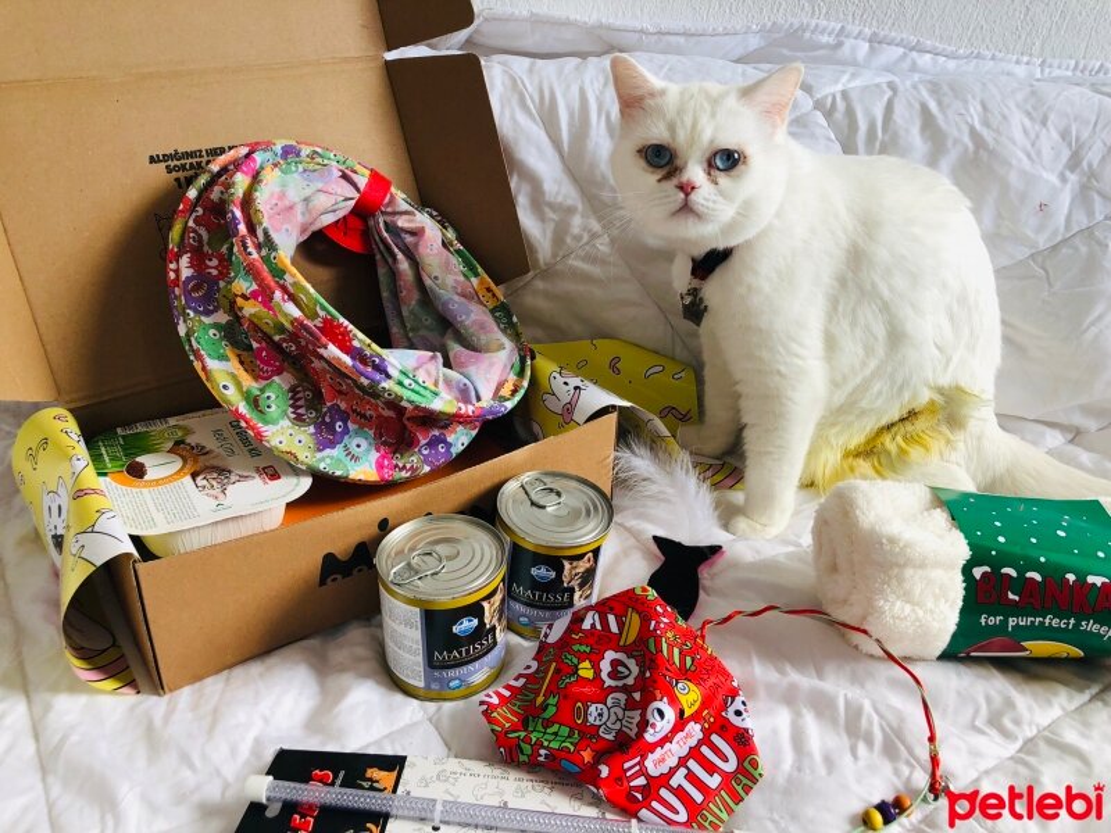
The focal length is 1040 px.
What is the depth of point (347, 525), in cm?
60.2
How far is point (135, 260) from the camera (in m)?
0.684
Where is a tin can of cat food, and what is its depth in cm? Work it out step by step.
Pixel: (443, 604)
Endpoints: (443, 515), (443, 699)
Span in the image = 699 - 515 = 184 px
Physical span ≈ 10.2 cm
Distance from the camera = focal length · physical span / span in the image = 1040 · 10.2 / 184 = 57.7 cm
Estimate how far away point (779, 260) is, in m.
0.692
